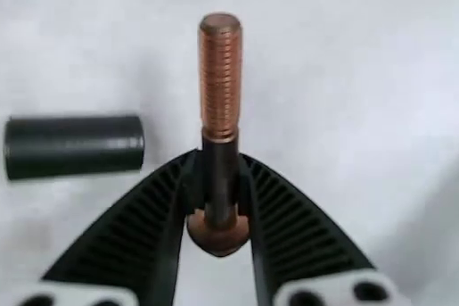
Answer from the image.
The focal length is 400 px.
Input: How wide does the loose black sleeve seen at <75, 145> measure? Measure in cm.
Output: 1.7 cm.
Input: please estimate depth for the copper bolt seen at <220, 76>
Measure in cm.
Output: 9.8 cm.
